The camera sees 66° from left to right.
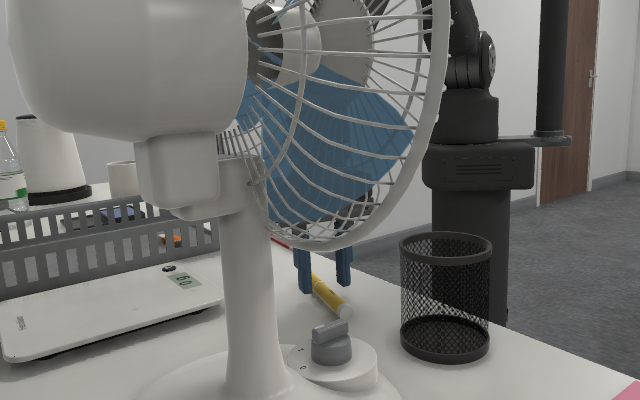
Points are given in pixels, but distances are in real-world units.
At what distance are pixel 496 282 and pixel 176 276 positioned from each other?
0.73 meters

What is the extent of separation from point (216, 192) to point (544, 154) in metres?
4.21

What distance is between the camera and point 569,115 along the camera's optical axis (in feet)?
13.68

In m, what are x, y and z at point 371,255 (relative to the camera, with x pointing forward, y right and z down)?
(3.018, 0.314, 0.338)

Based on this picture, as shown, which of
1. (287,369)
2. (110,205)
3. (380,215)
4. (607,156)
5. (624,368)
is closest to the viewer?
(380,215)

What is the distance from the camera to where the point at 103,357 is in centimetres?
47.1

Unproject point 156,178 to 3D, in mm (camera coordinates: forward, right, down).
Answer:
(266, -88, -12)

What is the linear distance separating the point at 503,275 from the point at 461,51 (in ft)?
1.61

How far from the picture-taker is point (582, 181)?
4457 millimetres

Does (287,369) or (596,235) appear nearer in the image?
(287,369)

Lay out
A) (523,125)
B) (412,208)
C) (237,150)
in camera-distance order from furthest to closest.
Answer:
(523,125)
(412,208)
(237,150)

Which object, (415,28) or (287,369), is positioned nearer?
(287,369)

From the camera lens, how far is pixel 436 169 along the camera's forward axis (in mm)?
1009

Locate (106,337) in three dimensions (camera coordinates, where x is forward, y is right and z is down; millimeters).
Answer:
(483, -208, 134)

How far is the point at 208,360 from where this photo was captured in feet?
1.37

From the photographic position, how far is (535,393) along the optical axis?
0.38m

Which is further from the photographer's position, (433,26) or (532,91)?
(532,91)

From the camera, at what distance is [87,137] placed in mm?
2010

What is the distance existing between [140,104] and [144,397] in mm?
242

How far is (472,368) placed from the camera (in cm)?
42.3

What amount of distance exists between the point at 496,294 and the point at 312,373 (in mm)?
827

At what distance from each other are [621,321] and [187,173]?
2.26m

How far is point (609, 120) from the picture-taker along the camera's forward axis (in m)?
4.59
